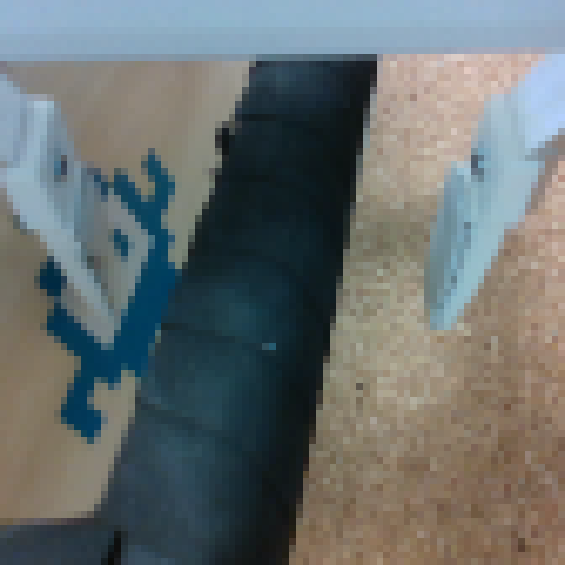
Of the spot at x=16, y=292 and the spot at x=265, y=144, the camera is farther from the spot at x=16, y=292.
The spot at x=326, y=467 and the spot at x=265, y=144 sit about 6.5 inches from each other.
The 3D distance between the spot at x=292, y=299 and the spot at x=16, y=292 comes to 3.2 inches.
